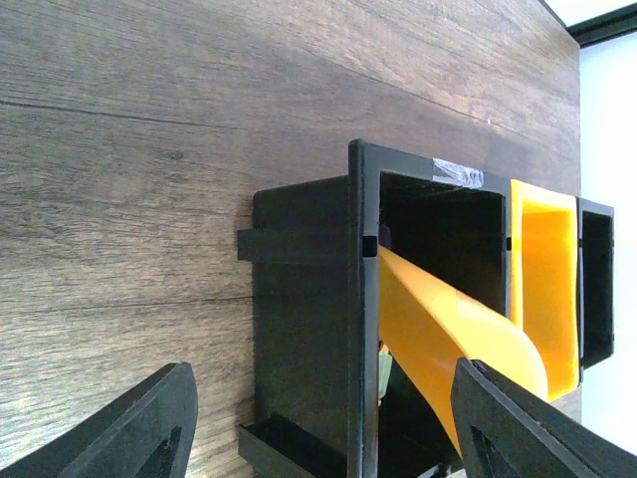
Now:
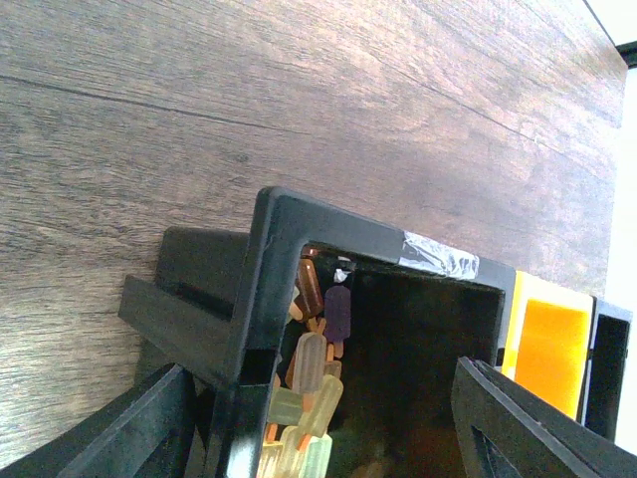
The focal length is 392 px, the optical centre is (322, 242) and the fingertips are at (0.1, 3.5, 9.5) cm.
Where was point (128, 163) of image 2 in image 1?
[58, 167]
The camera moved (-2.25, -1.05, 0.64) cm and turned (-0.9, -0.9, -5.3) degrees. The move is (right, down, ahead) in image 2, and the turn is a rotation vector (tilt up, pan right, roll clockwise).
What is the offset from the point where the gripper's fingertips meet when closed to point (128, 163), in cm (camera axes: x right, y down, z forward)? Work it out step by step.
In image 1: (58, 167)
Lens distortion: small
Corrected for the turn = (58, 167) rotated by (0.9, 0.9, 5.3) degrees = (74, 138)
Disparity in x = 74 − 128 = -54 px
Pixels from centre = 74 − 322 = -248 px
Depth = (focal length × move right − pixels from centre × move ahead) / disparity = (392 × (-2.25) − (-248) × 0.64) / (-54) = (-882 − (-158.72)) / (-54) = -723.28 / (-54) = 13.4 cm
Right of the camera = (x − centre x) × depth / focal length = (128 − 322) × 13.4 / 392 = -6.6 cm
Down from the camera = (y − centre y) × depth / focal length = (163 − 242) × 13.4 / 392 = -2.7 cm
From the fingertips = (right, down, depth) − fingertips = (-6.6, -2.7, 13.4) − (0.1, 3.5, 9.5) = (-6.7, -6.2, 3.9) cm
Would closing now pinch that exact spot? no
